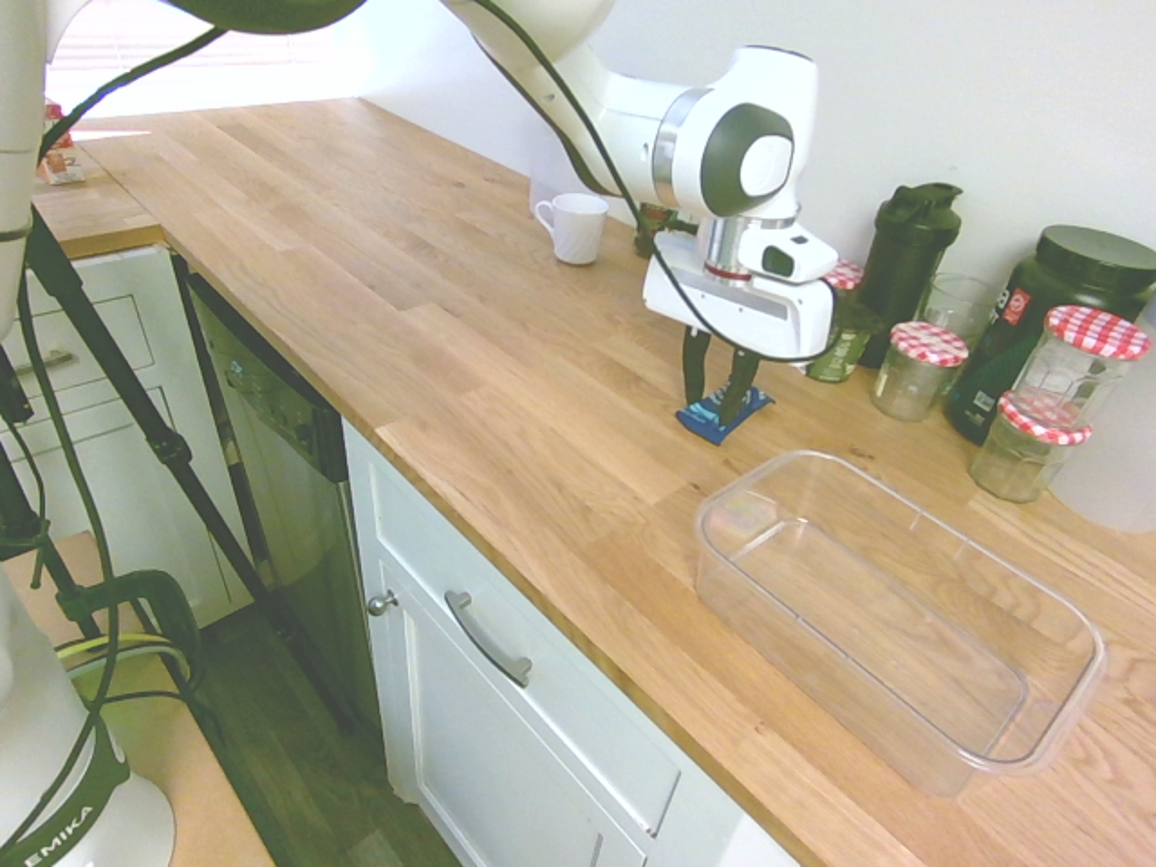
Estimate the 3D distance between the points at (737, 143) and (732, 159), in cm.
1.2
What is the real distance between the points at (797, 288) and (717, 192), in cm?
12.9
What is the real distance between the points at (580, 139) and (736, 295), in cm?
20.7
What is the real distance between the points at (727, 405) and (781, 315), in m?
0.118
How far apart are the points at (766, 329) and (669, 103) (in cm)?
22.1
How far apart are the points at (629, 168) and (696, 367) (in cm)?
23.7
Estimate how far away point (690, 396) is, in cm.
75.5
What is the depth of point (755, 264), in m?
0.625
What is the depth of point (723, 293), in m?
0.682
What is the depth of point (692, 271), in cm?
70.0
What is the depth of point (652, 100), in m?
0.552
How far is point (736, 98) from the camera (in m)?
0.523
